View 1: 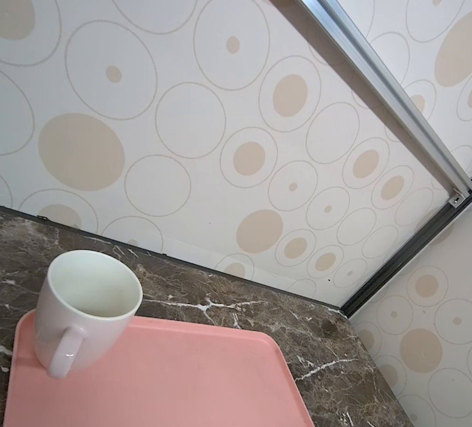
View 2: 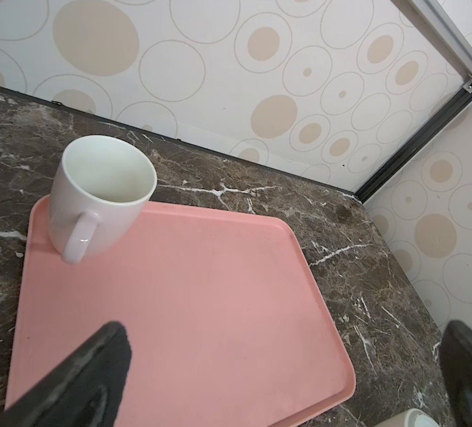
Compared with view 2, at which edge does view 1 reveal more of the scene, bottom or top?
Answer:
top
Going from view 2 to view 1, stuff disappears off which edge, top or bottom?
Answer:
bottom
